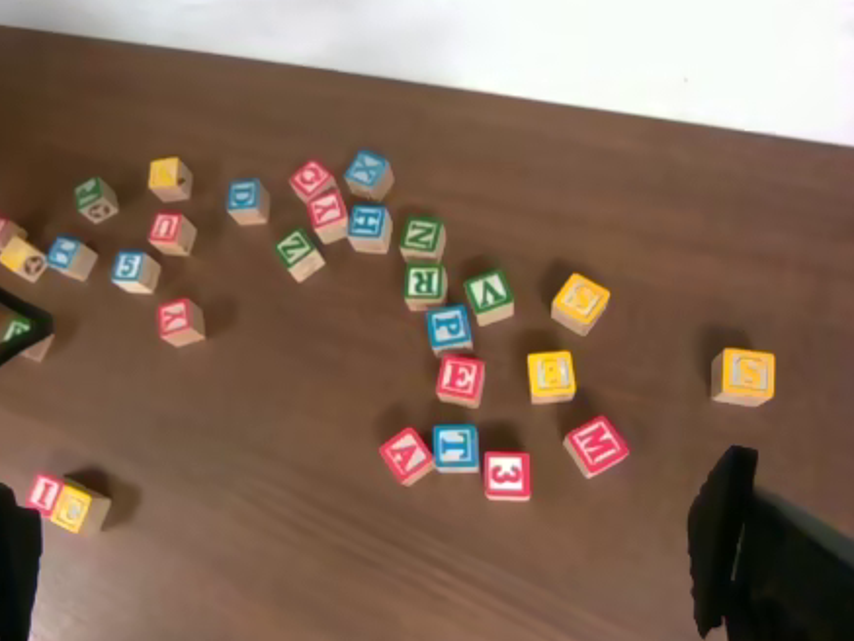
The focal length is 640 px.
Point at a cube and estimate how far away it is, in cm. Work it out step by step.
Location: (407, 456)
Edge pixels: (394, 437), (421, 477)
Size in the image = √((421 − 394)² + (477 − 437)²) = 48 px
True size ≈ 3.4 cm
Depth = focal length × true size / size in the image = 640 × 3.4 / 48 = 45.3 cm
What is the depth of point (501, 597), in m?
0.44
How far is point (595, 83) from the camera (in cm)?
52.8
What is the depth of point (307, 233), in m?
0.59
